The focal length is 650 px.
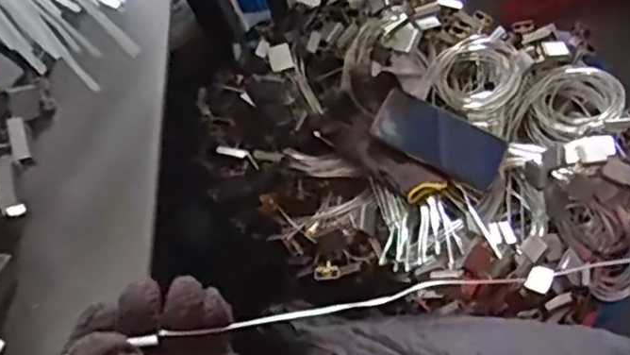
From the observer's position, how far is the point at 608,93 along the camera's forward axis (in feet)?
2.749

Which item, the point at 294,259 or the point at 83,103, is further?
the point at 294,259

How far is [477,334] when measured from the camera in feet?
1.810

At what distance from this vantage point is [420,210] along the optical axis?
2.494 ft

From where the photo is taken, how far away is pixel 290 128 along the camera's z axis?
805mm

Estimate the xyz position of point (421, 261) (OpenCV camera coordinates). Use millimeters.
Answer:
(124, 94, 734)

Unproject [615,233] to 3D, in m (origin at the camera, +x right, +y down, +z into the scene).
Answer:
(0.388, 0.074, 0.789)

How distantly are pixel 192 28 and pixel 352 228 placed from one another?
450 mm

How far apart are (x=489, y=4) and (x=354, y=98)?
75.1 centimetres

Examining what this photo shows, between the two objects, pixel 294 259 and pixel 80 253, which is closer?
pixel 80 253

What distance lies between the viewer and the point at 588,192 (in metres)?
0.735

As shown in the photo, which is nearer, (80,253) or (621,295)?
(80,253)

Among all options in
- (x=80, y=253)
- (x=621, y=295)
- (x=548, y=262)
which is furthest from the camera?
(x=621, y=295)

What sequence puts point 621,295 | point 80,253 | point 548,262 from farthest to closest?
point 621,295, point 548,262, point 80,253

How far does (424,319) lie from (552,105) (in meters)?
0.410

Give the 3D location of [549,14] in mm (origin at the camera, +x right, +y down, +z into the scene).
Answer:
(511, -354, 1334)

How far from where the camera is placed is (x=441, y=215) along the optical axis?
2.509 feet

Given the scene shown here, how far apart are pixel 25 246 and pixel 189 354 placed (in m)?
0.189

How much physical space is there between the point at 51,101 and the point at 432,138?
41.2 centimetres

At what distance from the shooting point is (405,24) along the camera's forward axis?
81.0 centimetres

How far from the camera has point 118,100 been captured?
23.27 inches

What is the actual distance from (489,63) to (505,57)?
0.088 ft

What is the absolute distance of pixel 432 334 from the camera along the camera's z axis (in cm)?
56.6
